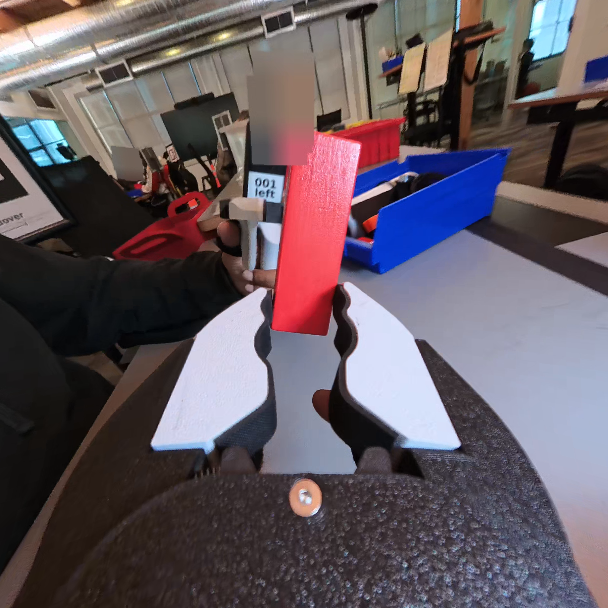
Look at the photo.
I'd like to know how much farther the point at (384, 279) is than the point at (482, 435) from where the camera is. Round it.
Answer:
33cm, approximately.
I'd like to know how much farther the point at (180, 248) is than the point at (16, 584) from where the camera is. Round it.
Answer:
64cm, approximately.
